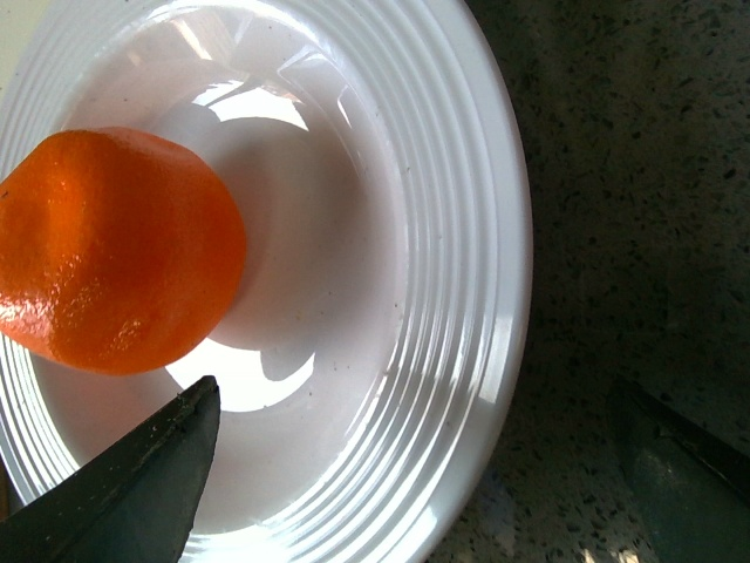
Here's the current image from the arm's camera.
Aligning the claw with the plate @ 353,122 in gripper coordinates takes 1.4 centimetres to the left and 4.5 centimetres up.
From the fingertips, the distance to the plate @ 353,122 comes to 7.5 centimetres.
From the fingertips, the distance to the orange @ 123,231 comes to 8.1 centimetres.
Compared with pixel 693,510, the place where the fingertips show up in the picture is higher.
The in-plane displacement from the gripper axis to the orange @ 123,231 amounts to 7.1 centimetres to the left and 2.4 centimetres up.
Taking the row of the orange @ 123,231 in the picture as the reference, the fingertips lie below it.
